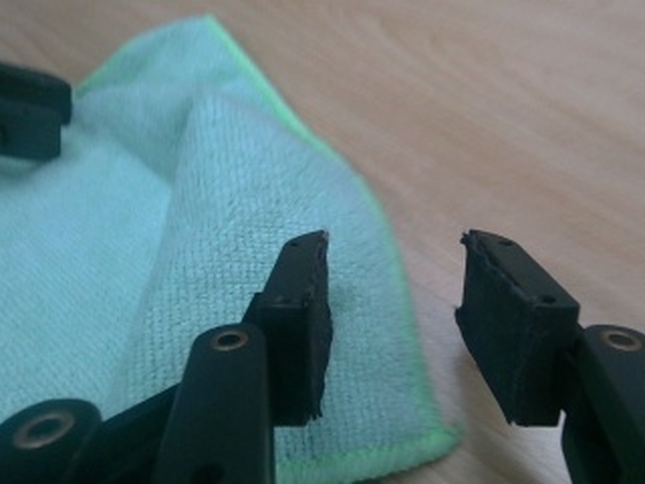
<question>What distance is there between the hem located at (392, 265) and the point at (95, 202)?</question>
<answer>131mm</answer>
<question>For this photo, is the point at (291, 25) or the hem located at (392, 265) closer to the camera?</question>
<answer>the hem located at (392, 265)</answer>
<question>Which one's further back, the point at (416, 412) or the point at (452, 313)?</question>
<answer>the point at (452, 313)</answer>
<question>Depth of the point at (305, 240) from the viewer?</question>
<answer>99mm</answer>
